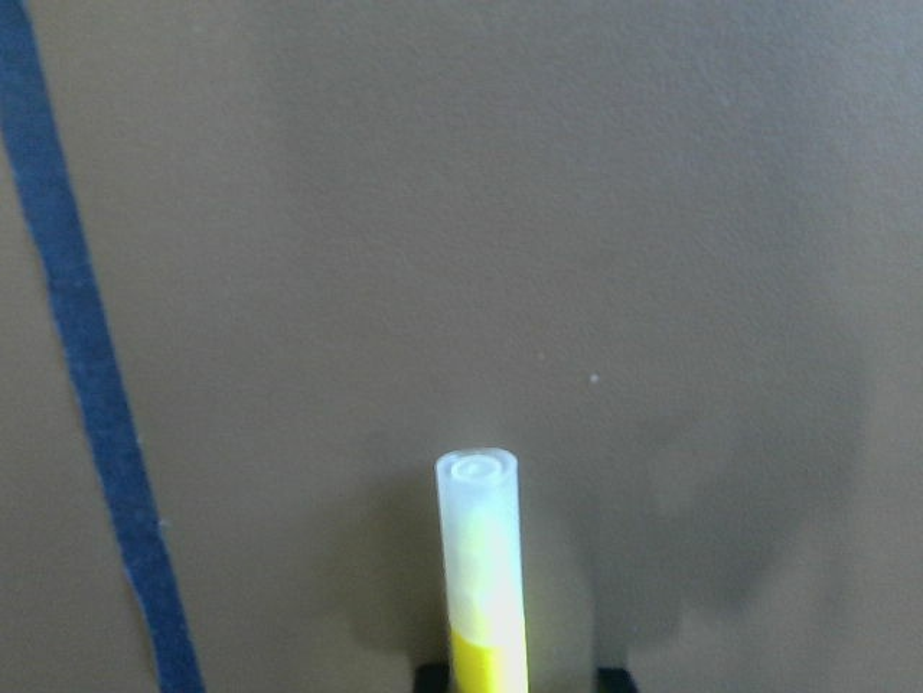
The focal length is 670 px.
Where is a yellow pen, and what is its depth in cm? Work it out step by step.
Location: (476, 480)
Edges: (447, 573), (521, 569)
Span in pixels = sqrt((521 - 447)^2 + (573 - 569)^2) = 74 px
Real span: about 1.5 cm
Distance = focal length * real span / span in pixels = 670 * 1.5 / 74 = 13.6 cm
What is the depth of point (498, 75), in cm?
11.6
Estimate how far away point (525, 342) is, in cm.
13.0
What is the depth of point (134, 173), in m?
0.120
